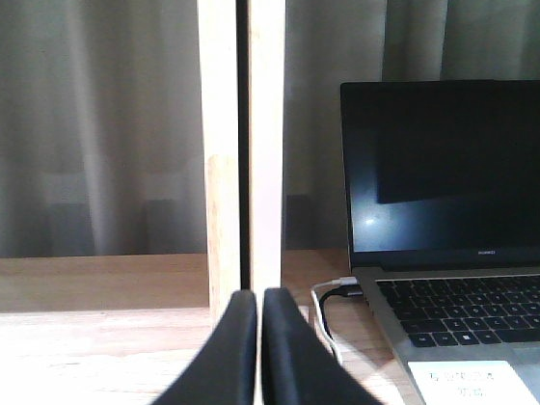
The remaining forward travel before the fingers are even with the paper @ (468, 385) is 6.7 inches.
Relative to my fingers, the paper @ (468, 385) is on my right.
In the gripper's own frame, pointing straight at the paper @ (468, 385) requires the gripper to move down.
